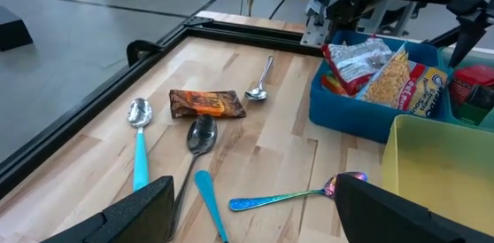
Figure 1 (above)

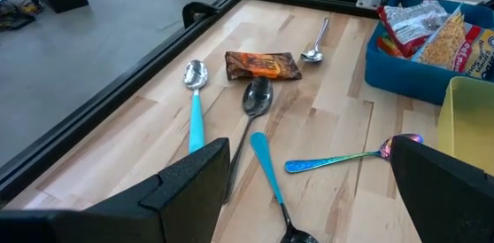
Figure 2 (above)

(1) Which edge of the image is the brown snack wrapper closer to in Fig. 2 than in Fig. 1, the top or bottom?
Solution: Top.
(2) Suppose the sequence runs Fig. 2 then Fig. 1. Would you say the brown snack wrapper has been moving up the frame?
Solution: No.
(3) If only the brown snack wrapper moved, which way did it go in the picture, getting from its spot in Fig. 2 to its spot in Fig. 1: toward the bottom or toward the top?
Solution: Toward the bottom.
